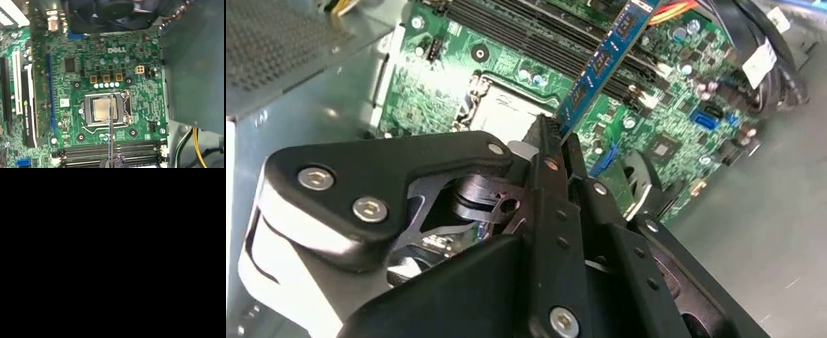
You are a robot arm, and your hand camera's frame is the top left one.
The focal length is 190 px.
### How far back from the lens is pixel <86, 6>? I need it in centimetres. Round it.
about 18 centimetres

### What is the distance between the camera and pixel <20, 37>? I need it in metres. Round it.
about 0.26 metres

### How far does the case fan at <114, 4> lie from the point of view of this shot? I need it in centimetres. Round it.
about 16 centimetres

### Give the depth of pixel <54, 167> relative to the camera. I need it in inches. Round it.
about 9 inches

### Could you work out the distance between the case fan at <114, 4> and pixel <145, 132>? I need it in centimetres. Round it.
about 18 centimetres

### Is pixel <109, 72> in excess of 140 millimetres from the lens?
yes

